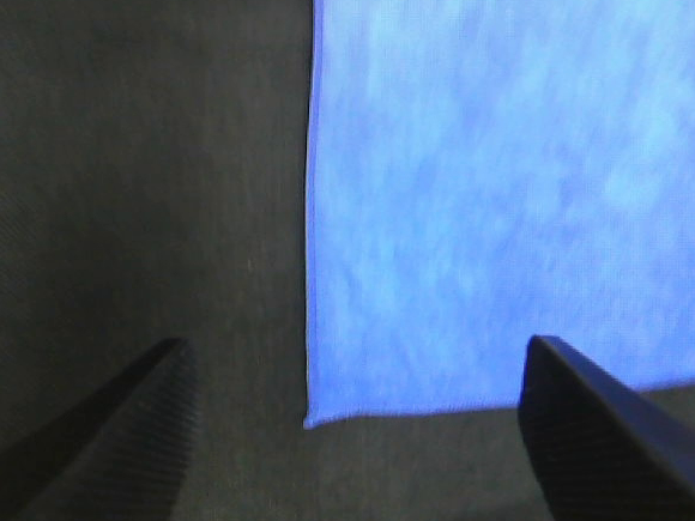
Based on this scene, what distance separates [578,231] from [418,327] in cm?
13.0

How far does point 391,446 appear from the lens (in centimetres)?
29.6

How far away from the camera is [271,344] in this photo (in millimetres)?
277

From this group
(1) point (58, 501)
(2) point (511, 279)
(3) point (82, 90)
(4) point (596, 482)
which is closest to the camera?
(1) point (58, 501)

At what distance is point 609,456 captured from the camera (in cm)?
8.7

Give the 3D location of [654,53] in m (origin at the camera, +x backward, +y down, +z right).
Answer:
(-0.418, -0.150, 0.222)

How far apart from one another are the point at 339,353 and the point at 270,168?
3.80 inches

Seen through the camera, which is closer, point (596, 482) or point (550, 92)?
point (596, 482)

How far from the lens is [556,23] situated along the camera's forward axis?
0.38m

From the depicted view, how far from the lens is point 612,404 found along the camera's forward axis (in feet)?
0.30

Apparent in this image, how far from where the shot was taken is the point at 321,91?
304 mm

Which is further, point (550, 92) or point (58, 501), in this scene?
point (550, 92)

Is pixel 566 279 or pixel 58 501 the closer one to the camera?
pixel 58 501

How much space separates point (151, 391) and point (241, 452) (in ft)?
0.59

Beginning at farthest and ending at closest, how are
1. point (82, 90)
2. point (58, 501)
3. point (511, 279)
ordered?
point (511, 279) > point (82, 90) > point (58, 501)

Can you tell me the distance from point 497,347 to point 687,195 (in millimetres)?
198

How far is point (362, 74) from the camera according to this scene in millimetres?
316

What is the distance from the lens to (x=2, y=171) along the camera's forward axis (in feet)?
0.79

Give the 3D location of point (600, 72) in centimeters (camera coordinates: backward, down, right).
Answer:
(-39.3, -12.7, 17.1)

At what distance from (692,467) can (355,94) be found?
267mm

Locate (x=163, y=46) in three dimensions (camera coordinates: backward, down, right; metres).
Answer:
(-0.274, -0.100, -0.086)

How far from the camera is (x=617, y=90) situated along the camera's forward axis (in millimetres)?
397

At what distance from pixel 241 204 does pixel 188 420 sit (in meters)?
0.17
